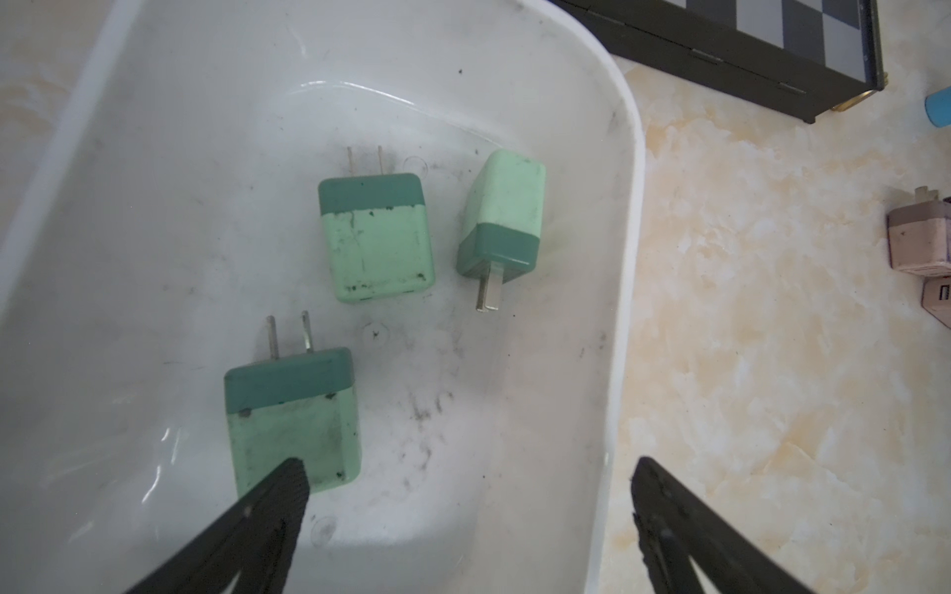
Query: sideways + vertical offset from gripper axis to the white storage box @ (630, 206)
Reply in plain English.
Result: To center the white storage box @ (630, 206) on the tool axis, the gripper moves 0.056 m right and 0.060 m up.
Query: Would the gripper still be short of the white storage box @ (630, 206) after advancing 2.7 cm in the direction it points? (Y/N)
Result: Y
